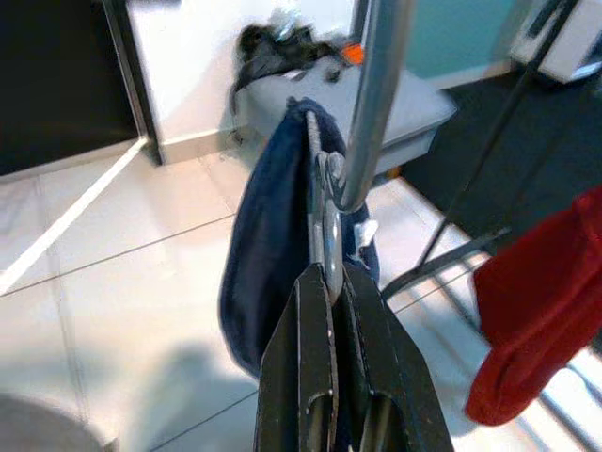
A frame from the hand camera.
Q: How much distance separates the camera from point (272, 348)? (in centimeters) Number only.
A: 7.4
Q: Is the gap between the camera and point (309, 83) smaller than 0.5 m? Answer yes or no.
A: No.
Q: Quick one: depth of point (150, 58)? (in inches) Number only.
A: 42.6
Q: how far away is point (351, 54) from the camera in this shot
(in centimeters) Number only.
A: 121.8
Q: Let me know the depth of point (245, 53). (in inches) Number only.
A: 45.6
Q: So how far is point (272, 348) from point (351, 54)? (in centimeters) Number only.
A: 127.8
